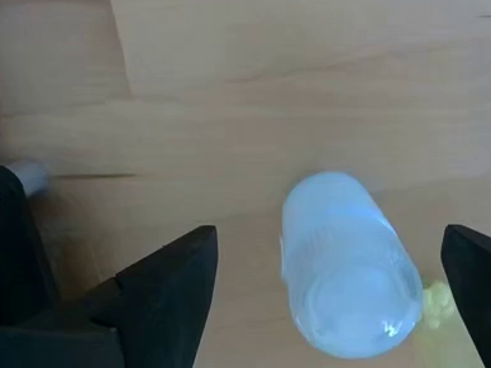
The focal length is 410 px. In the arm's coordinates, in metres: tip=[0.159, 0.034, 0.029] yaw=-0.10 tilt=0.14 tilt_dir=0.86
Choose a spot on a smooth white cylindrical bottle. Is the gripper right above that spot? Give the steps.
Smooth white cylindrical bottle: at (343, 262)
Spot straight below the gripper: (327, 245)
Offset right in the image ≈ 0.002 m
Offset up in the image ≈ 0.002 m
Image right, in the arm's axes = (cos(yaw), sin(yaw)) = (cos(-0.10), sin(-0.10)) = (0.995, -0.100)
Image up, in the arm's axes = (-sin(yaw), cos(yaw)) = (0.100, 0.995)
Move = offset right × image right + offset up × image up = 0.002 × (0.995, -0.100) + 0.002 × (0.100, 0.995) = (0.002, 0.002) m
Goal = tip + move = (0.159, 0.034) + (0.002, 0.002) = (0.161, 0.036) m
Distance to move = √(0.002² + 0.002²) = 0.003 m
Lined up (within 0.02 m)? 0.003 < 0.02, so yes
